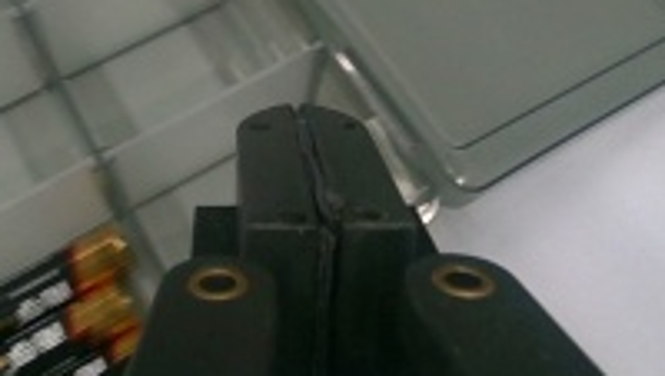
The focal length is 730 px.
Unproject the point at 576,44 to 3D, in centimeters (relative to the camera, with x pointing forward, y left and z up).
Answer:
(24.5, -7.8, 4.7)

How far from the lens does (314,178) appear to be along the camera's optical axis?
0.297 ft

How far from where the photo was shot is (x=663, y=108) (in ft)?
0.794

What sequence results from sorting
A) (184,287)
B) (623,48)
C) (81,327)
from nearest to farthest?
1. (184,287)
2. (81,327)
3. (623,48)

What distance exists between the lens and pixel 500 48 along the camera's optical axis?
24.0cm

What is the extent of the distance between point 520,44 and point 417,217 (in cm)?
16.6

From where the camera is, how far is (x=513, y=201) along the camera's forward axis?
8.80 inches

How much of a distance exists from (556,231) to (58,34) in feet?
0.504

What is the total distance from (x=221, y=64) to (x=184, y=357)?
170mm

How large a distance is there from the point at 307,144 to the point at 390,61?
136 mm

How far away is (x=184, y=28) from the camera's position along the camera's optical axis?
0.225 meters

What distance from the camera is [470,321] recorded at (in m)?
0.070

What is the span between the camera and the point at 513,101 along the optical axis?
0.765 feet

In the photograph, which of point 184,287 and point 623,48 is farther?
point 623,48

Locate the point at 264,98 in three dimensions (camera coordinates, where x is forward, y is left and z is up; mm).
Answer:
(189, 18, 24)

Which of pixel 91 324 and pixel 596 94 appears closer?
pixel 91 324

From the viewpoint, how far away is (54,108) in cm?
20.9

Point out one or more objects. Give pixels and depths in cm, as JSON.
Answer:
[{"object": "batteries", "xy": [41, 324], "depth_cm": 17.6}]
